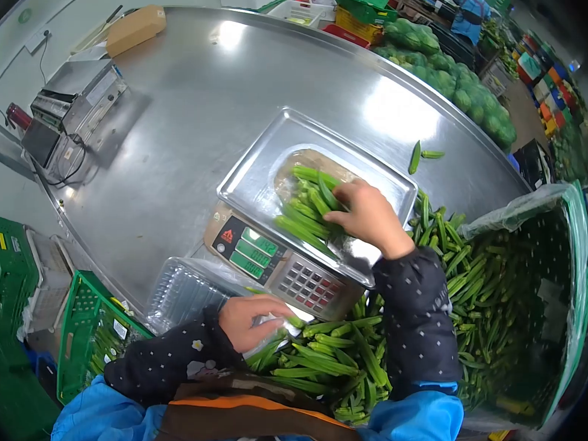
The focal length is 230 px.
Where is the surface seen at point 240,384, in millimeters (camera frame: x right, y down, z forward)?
(-86, 279, 309)

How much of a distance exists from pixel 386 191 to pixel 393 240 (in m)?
0.209

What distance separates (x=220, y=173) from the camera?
0.531 meters

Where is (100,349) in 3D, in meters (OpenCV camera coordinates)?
(-0.616, 0.427, 0.451)

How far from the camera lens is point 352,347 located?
1.281 feet

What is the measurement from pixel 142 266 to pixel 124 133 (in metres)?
0.432

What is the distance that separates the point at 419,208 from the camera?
553 millimetres

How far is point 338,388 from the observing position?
39.0 centimetres

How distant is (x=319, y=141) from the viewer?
1.459 feet

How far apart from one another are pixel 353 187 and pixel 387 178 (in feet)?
0.559

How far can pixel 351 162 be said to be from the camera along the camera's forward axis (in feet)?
1.448

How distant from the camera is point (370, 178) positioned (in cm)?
44.0

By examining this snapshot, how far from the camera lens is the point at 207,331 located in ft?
0.775

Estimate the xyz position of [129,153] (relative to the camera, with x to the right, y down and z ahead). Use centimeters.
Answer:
(-48.5, -19.8, 53.2)

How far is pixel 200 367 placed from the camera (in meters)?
0.215

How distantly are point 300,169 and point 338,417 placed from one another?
569mm

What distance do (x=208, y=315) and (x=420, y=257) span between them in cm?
27.0

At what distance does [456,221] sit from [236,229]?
59.6 centimetres
